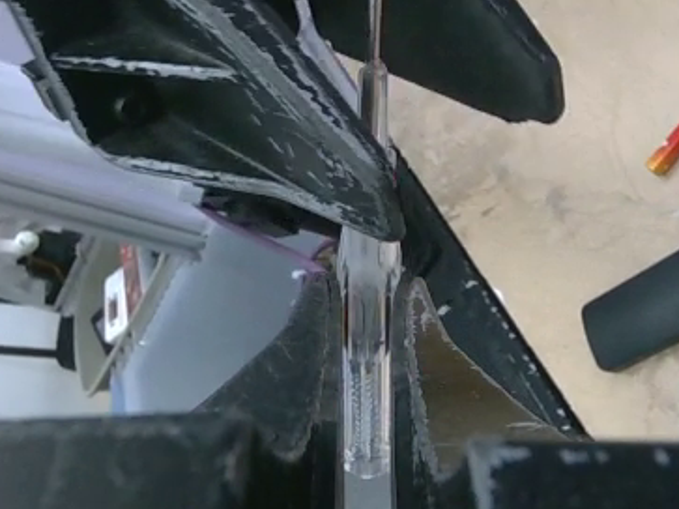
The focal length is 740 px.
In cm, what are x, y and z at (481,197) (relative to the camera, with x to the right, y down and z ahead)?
(9.6, -3.9, 49.3)

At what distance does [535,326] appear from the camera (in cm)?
42.6

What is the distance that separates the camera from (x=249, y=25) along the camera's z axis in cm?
11.0

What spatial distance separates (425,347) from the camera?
0.333ft

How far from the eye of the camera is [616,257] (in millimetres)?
388

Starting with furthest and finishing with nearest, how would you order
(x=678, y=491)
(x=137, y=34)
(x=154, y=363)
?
1. (x=154, y=363)
2. (x=137, y=34)
3. (x=678, y=491)

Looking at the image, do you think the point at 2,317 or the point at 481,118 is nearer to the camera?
the point at 481,118

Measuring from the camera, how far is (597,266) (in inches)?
15.61

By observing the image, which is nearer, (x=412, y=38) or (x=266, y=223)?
(x=412, y=38)

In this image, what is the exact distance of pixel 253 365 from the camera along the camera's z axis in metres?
0.097

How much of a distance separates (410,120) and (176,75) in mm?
472

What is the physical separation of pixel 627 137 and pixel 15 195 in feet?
1.942

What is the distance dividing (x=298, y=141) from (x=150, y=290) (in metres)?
0.935

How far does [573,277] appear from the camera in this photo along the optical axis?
1.343ft

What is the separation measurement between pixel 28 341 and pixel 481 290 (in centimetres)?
231.7

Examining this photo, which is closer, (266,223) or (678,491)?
(678,491)

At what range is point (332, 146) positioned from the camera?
0.112 metres

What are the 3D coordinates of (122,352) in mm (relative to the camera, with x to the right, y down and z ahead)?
(-303, 136, 1059)

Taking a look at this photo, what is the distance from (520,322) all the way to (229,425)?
0.417m

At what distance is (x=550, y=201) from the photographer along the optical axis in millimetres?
436

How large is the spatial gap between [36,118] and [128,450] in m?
0.482

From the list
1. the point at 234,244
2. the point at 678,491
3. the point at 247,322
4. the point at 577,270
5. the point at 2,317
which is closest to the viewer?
the point at 678,491

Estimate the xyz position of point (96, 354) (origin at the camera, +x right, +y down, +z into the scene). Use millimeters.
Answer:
(-382, 156, 1192)
